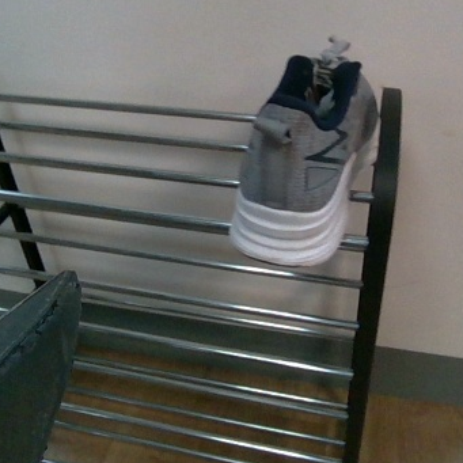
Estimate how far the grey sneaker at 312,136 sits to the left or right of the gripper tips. right by 2.7 cm
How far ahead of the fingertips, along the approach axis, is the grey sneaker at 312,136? approx. 26.2 cm
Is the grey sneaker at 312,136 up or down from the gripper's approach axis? down
